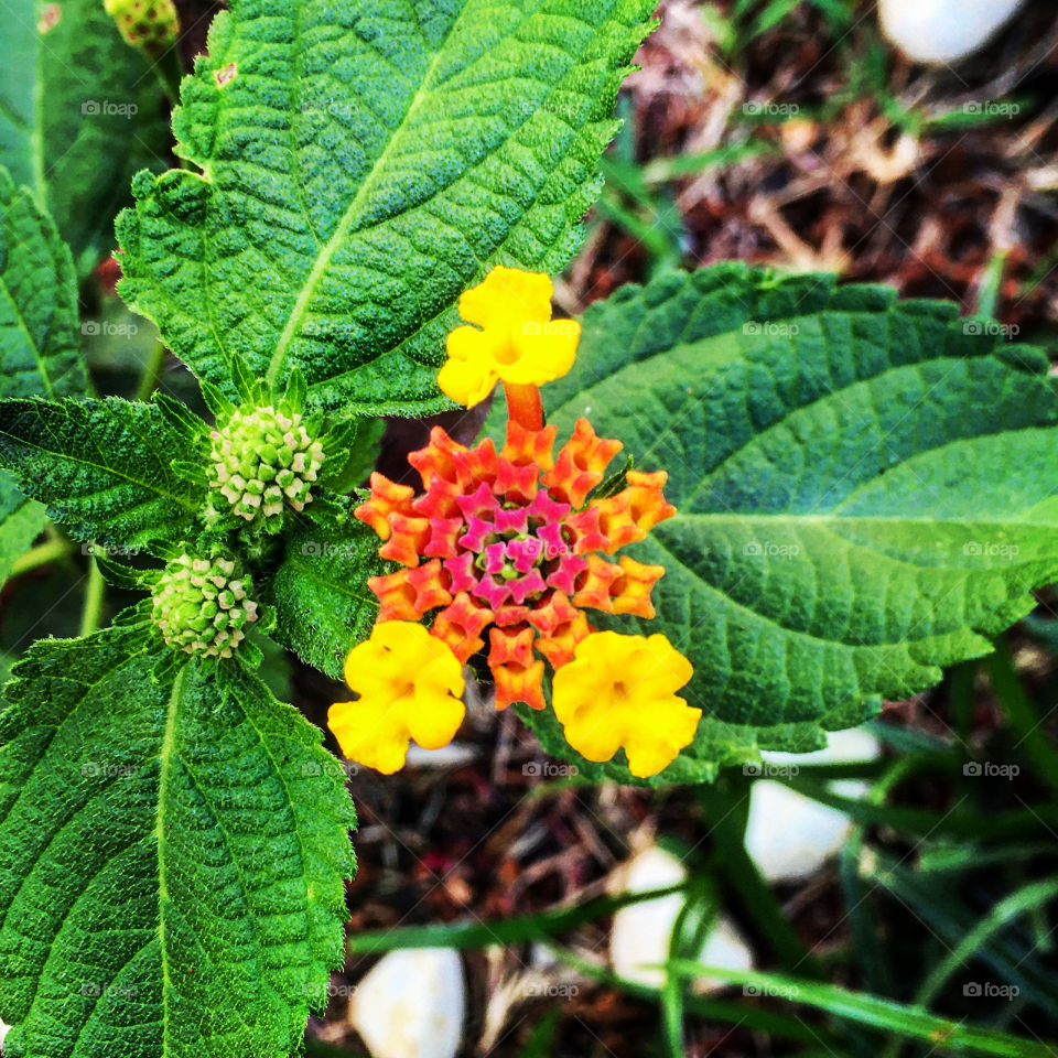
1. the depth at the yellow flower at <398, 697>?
about 4.4in
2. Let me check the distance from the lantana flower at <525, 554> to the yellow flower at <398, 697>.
about 0.5in
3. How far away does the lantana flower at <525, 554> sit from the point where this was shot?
about 4.5in
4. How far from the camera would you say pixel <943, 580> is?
about 5.2in
